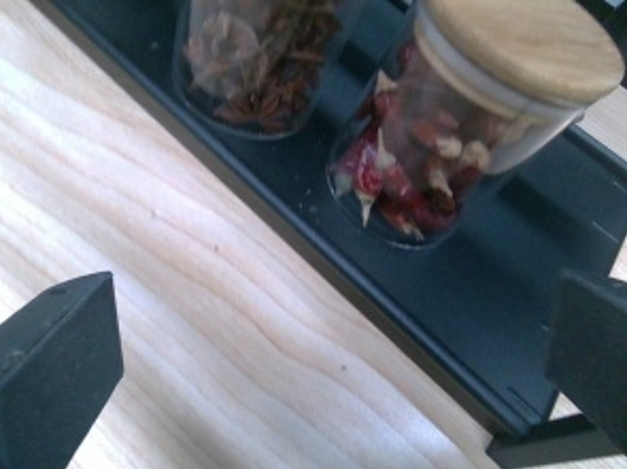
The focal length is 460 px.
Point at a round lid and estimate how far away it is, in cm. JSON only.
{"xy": [534, 41], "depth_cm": 12.8}
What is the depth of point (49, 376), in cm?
6.4
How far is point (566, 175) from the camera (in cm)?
25.4
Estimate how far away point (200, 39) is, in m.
0.168
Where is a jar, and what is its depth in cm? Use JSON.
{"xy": [502, 64], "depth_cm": 12.0}
